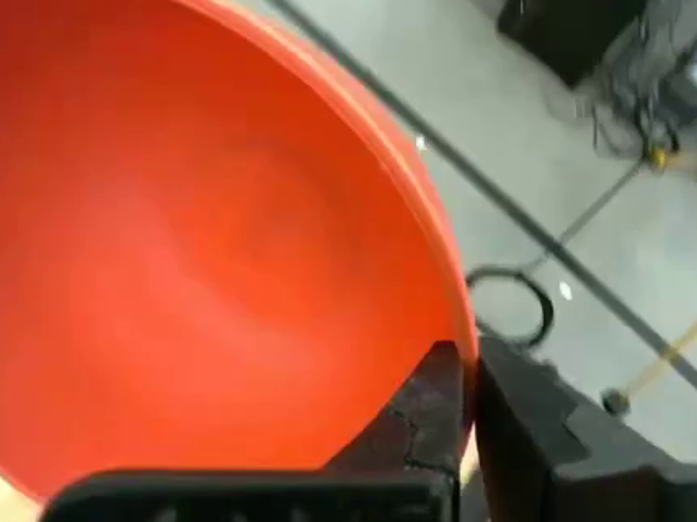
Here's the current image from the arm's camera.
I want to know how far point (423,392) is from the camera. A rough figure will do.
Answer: About 8 cm from the camera.
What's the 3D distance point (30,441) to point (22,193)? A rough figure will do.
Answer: They're about 7 cm apart.
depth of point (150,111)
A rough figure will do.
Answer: 14 cm or so.
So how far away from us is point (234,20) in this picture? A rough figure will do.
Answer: Roughly 9 cm.
